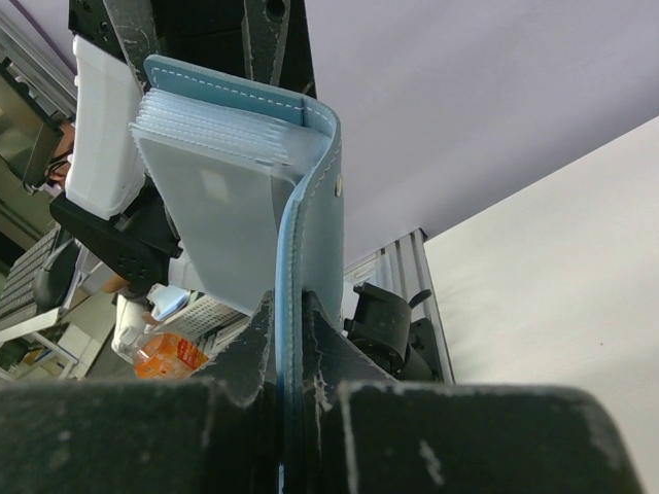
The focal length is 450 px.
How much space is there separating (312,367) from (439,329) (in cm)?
53.3

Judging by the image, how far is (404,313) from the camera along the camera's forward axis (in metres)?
0.48

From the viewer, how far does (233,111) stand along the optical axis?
0.12 m

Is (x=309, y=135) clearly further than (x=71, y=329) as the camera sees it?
No

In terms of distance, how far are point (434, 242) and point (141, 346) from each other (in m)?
0.53

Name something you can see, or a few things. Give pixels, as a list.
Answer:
- pale grey card (218,221)

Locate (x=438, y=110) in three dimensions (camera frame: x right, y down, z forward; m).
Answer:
(0.157, -0.199, 0.662)

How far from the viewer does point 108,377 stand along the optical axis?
140.99 inches

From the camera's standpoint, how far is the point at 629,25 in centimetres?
58.6

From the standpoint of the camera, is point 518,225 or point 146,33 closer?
point 146,33

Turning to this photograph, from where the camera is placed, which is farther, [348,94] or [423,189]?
[423,189]

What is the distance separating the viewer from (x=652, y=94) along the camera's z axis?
2.079 feet

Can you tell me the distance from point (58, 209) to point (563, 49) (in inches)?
25.13

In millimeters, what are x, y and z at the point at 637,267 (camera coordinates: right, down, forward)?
(317, 21, 481)

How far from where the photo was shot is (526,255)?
1.923 ft

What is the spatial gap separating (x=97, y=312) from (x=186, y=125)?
4806 millimetres

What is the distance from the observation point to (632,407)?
15.51 inches

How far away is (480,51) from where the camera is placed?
2.006 feet
